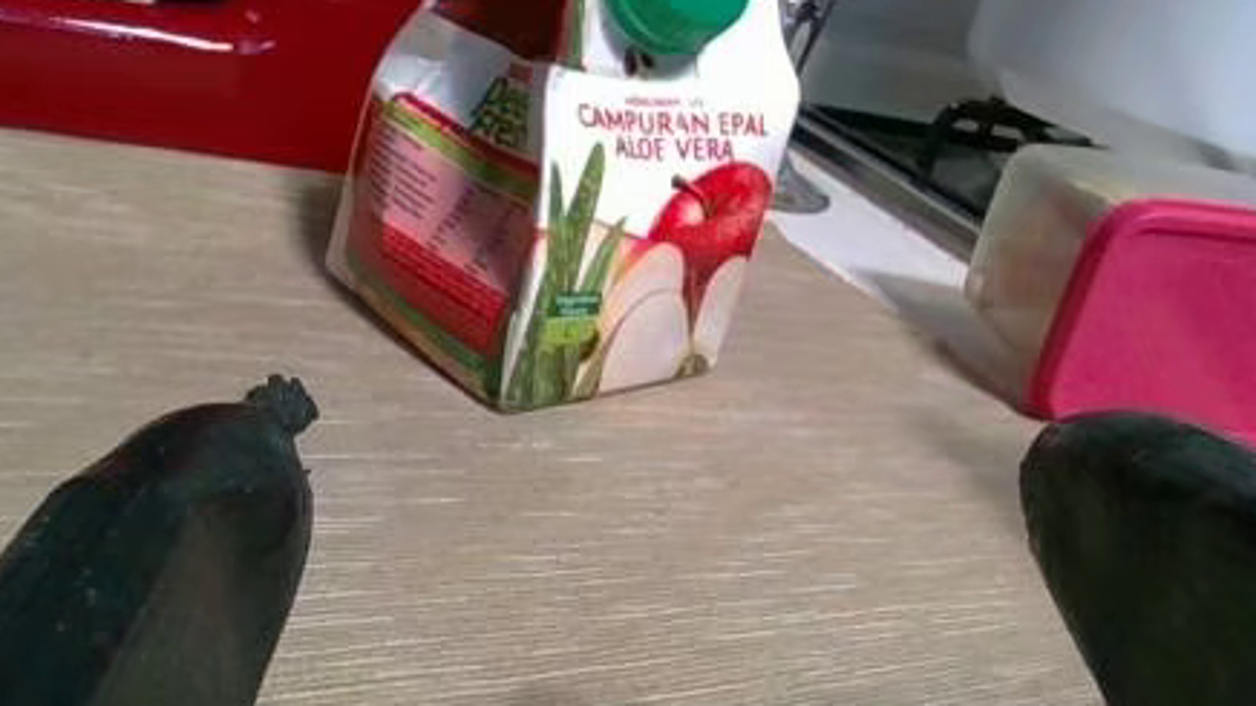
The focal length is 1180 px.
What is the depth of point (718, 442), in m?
0.244
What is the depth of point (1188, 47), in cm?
44.7
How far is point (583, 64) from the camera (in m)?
0.221
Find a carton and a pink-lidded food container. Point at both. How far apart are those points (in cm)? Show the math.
Carton: at (580, 188), depth ≈ 22.1 cm
Pink-lidded food container: at (1202, 309), depth ≈ 28.8 cm
Difference across the image ≈ 15.6 cm
Depth difference = 28.8 - 22.1 = 6.7 cm
Straight-line distance = √(difference across the image² + depth difference²) = √(15.6² + 6.7²) = 17.0 cm
